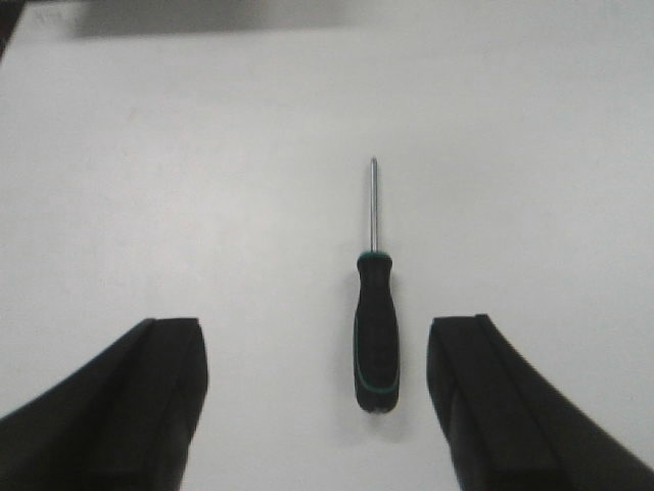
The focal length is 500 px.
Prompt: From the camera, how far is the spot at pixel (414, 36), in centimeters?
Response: around 50.7 centimeters

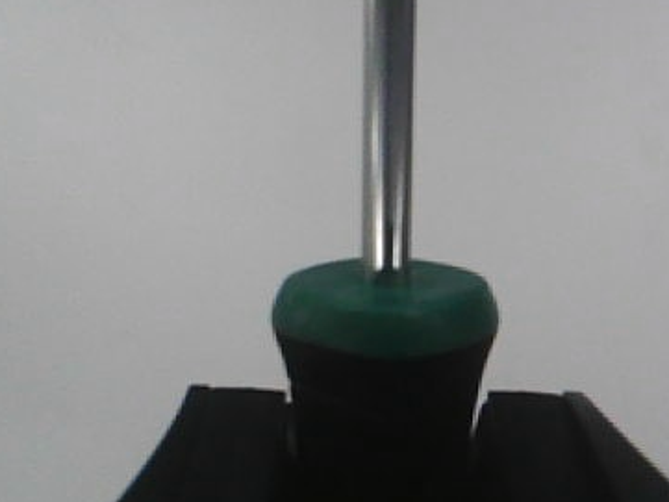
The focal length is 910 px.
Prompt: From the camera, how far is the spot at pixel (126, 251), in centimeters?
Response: around 37.0 centimeters

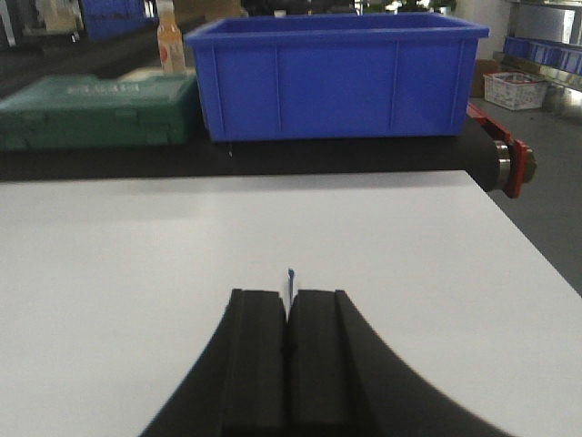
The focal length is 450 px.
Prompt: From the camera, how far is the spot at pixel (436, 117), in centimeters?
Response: around 75.8 centimeters

